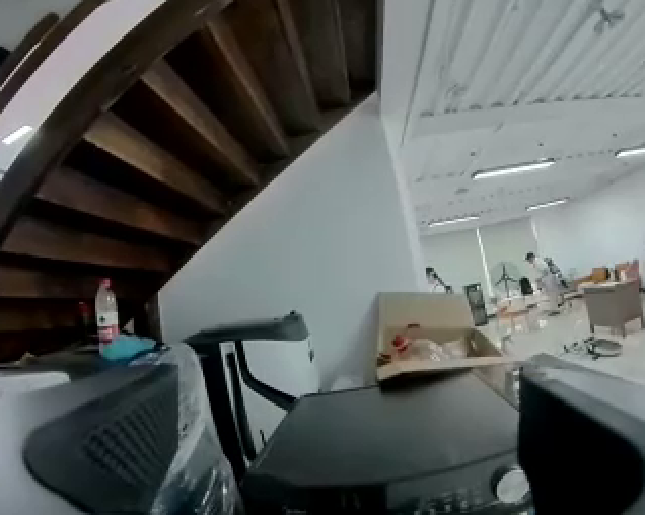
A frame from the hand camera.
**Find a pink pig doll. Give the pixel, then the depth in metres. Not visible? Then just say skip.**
skip

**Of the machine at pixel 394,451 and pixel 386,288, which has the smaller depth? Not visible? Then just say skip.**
The machine at pixel 394,451 is closer to the camera.

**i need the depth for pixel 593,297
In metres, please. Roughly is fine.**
Roughly 3.7m from the viewpoint.

